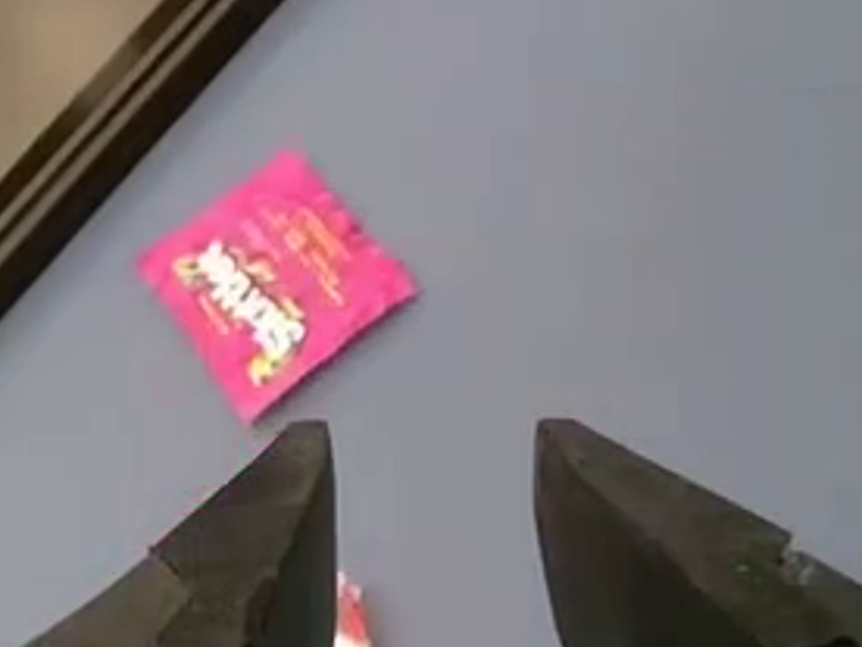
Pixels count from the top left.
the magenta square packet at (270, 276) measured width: 73 millimeters
